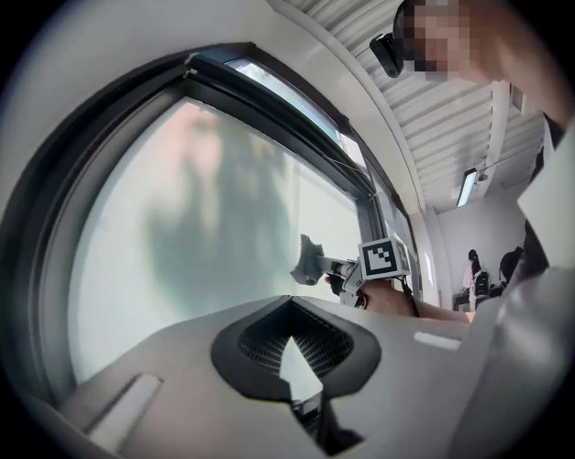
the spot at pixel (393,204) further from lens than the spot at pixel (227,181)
yep

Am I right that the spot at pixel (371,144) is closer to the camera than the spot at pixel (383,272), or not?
nope

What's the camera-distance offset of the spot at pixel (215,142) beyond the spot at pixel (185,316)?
10.8 centimeters

